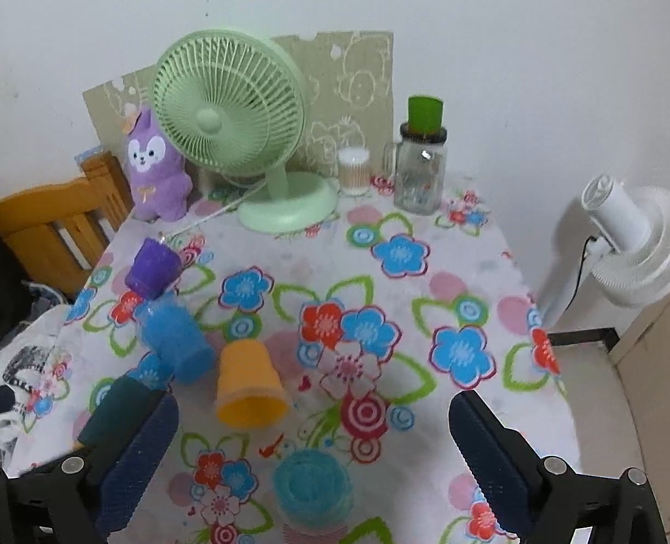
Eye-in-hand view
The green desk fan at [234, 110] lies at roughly 34.3 cm from the camera.
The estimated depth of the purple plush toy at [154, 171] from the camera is 52.2 cm.
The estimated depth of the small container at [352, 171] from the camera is 56.1 cm.
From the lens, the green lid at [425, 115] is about 43.6 cm away.
